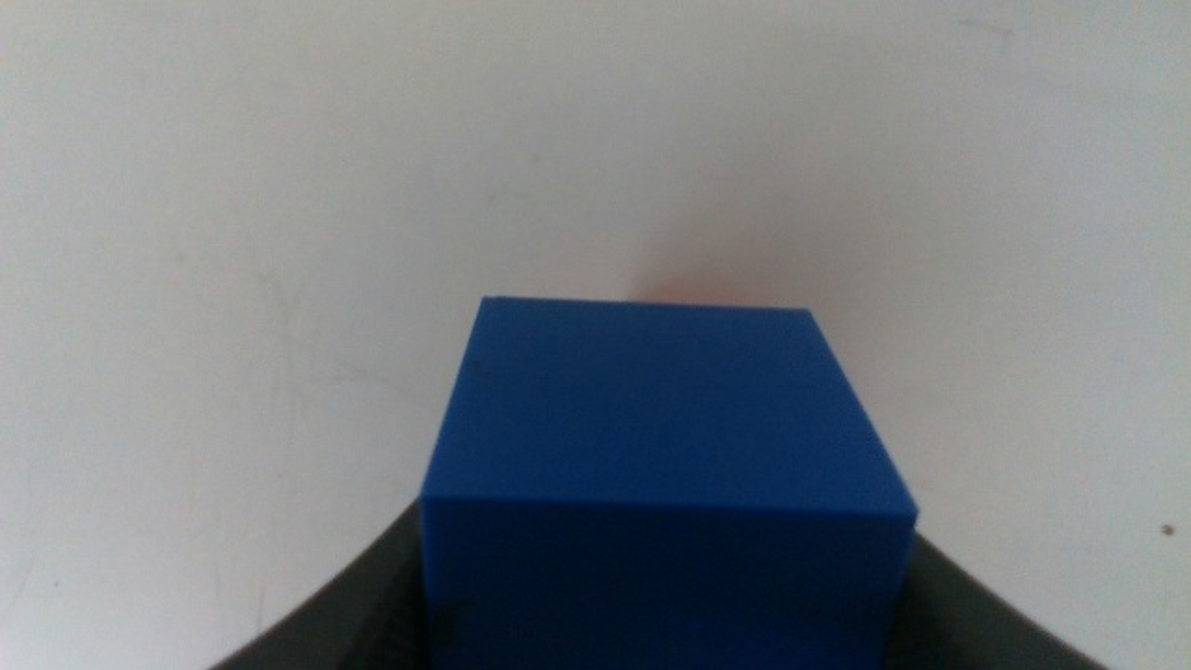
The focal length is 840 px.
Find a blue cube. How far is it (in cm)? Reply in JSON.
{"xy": [672, 512], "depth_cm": 8.3}
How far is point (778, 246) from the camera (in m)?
0.223
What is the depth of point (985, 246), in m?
0.222
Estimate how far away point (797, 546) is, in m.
0.088
